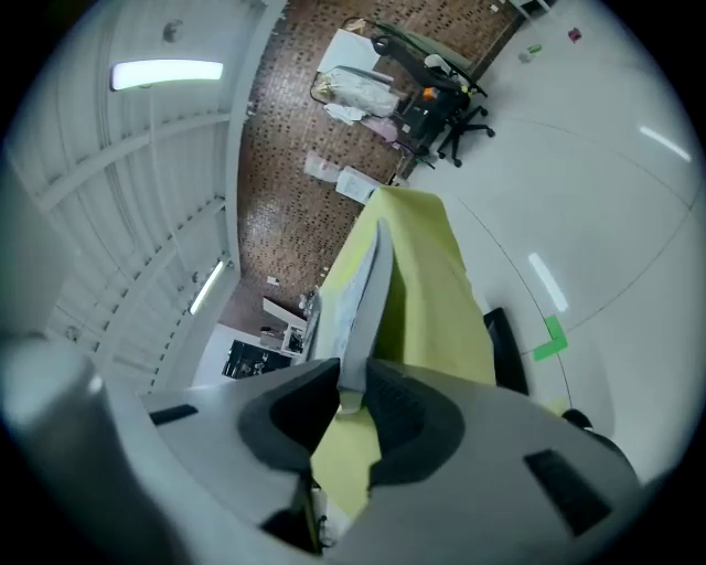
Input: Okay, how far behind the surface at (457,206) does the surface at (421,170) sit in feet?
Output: 2.2
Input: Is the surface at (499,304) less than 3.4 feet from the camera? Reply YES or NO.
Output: YES
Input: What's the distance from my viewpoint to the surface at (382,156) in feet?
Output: 6.2
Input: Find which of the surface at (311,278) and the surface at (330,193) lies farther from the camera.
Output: surface at (311,278)
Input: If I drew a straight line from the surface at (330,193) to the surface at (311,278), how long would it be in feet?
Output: 7.0
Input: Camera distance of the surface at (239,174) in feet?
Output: 7.0
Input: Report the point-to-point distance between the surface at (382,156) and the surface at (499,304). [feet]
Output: 7.2
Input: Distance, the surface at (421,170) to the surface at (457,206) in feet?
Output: 3.5
